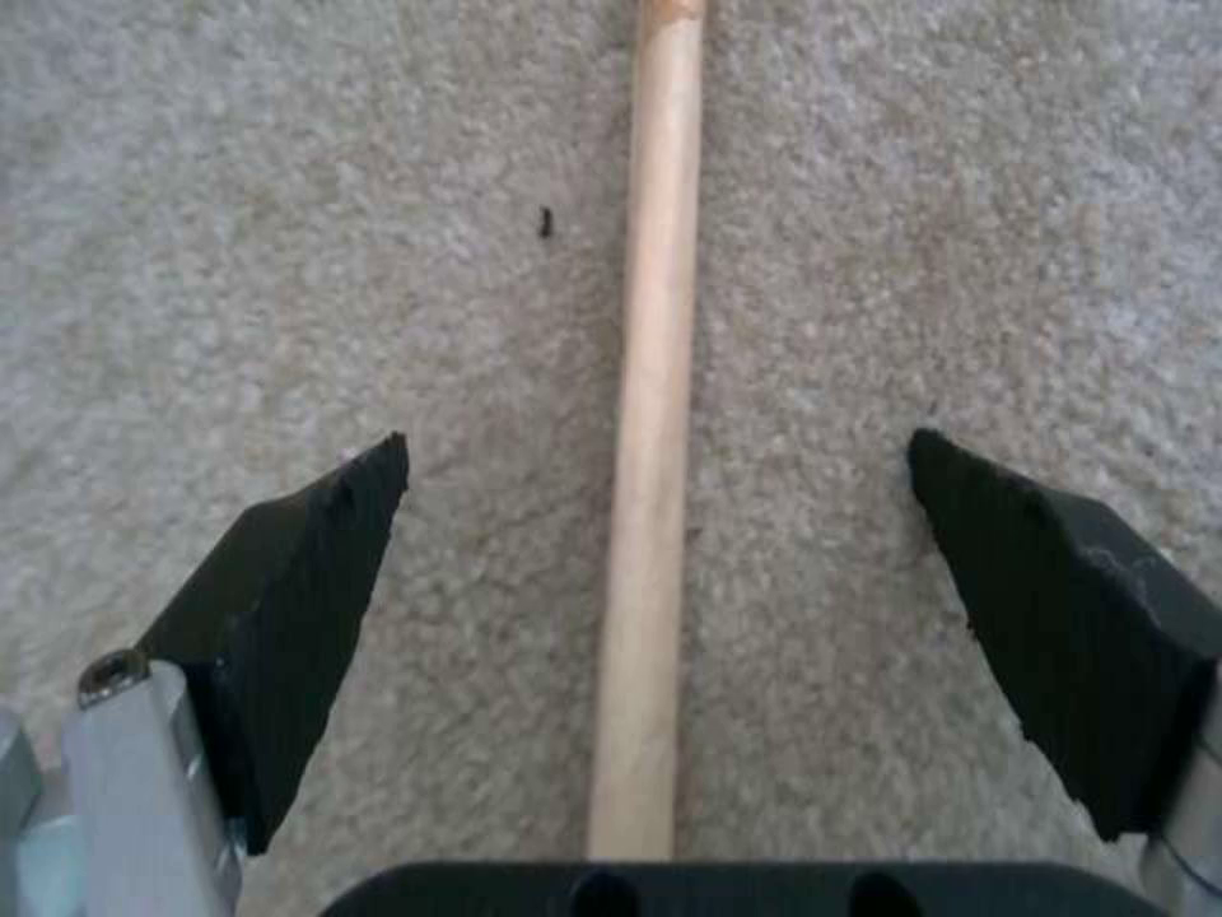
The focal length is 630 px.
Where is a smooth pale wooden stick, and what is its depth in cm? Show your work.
Pixel: (648, 422)
Endpoints: (617, 428), (687, 431)
Apparent size = √((687 - 617)² + (431 - 428)²) = 70 px
Real size ≈ 1.3 cm
Depth = focal length · real size / apparent size = 630 · 1.3 / 70 = 11.7 cm
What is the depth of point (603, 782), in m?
0.102
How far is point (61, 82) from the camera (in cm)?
15.9
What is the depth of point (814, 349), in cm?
12.8
